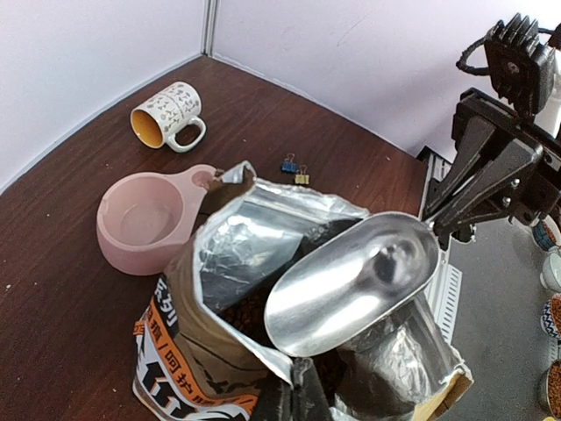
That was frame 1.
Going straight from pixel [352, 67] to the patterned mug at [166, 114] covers 47 centimeters.
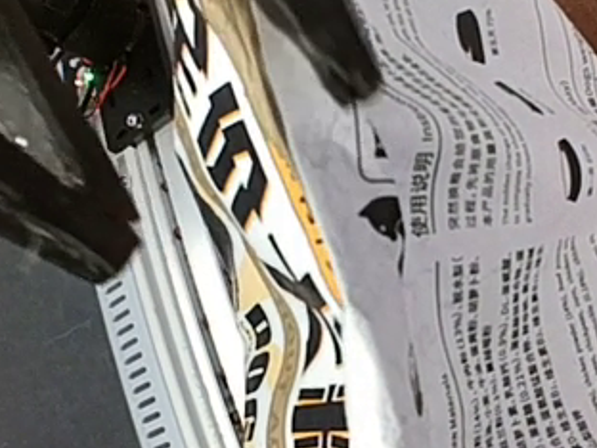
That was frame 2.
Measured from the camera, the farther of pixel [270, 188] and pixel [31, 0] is pixel [31, 0].
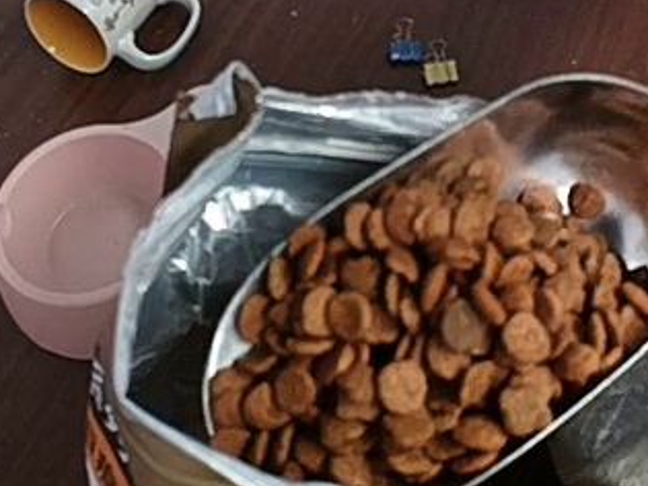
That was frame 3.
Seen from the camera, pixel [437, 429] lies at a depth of 11 centimeters.
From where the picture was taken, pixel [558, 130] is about 14 centimeters away.
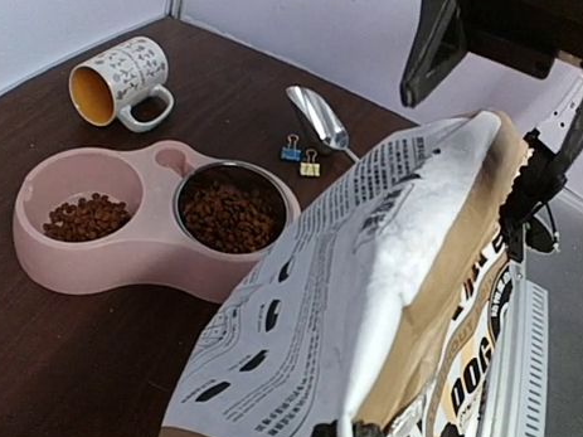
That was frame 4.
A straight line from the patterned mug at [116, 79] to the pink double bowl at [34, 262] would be 25 centimeters long.
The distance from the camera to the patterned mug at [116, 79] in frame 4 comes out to 48 centimeters.
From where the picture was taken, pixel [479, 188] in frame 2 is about 15 centimeters away.
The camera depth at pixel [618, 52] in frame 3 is 55 centimeters.
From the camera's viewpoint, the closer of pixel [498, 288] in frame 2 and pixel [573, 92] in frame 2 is pixel [498, 288] in frame 2.
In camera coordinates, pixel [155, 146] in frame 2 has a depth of 47 centimeters.
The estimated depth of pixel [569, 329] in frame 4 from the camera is 47 centimeters.
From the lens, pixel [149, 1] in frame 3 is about 54 centimeters away.
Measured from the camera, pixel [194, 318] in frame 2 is 43 centimeters away.
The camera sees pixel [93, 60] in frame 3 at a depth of 54 centimeters.
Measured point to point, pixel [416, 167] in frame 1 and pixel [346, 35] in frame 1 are 37 centimeters apart.
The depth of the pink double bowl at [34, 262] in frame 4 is 34 centimeters.
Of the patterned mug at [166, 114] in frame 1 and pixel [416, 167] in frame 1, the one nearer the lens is the patterned mug at [166, 114] in frame 1.
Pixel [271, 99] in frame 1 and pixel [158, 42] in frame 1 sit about 33 centimeters from each other.
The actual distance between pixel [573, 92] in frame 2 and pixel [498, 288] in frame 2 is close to 8 centimeters.
